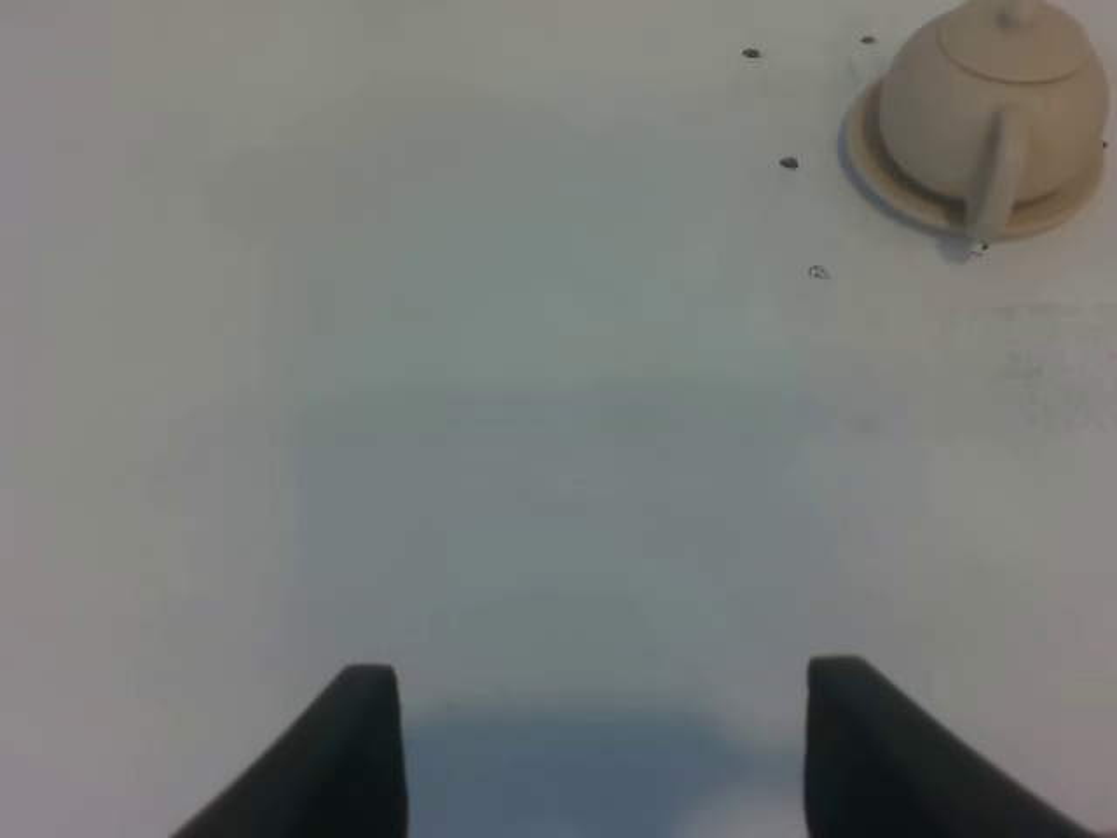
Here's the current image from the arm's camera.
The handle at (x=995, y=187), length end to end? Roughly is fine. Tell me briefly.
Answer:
I'd put the handle at (x=995, y=187) at 6 centimeters.
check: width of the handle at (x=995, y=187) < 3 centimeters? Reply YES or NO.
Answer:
YES.
